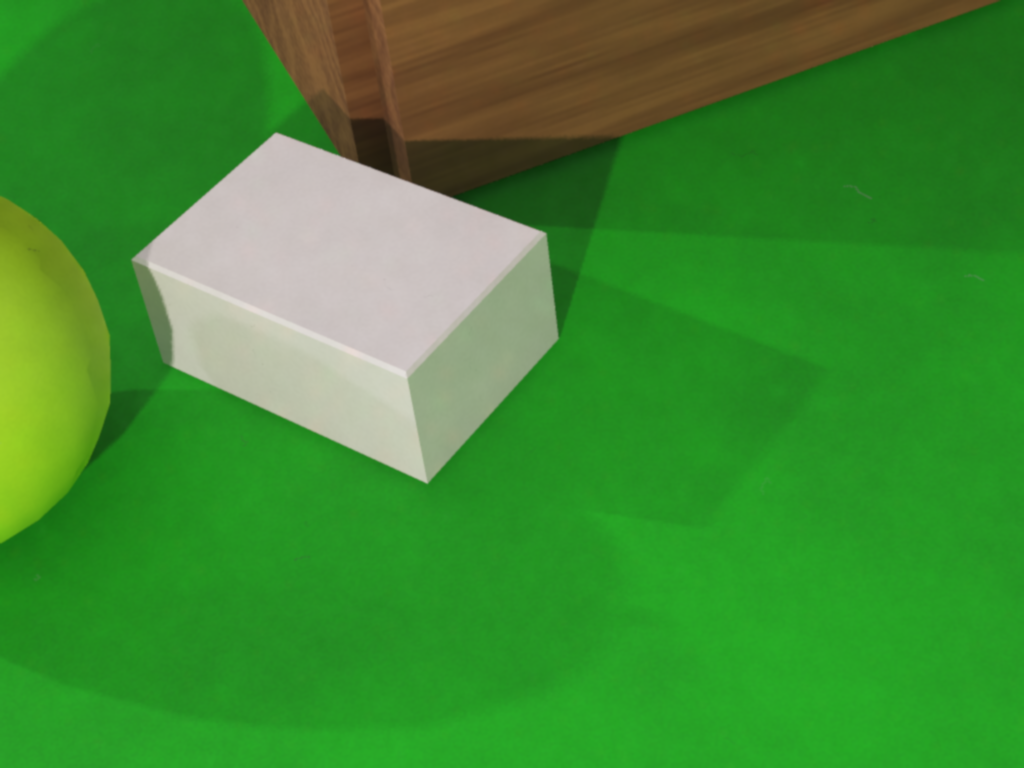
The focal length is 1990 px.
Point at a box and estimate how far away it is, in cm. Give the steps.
Pixel: (351, 302)
Edge pixels: (180, 218), (524, 375)
Size in pixels = √((524 − 180)² + (375 − 218)²) = 378 px
Physical size ≈ 7.8 cm
Depth = focal length × physical size / size in pixels = 1990 × 7.8 / 378 = 41.1 cm
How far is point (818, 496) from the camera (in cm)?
38.3
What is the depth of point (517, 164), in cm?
45.5
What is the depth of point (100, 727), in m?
0.36
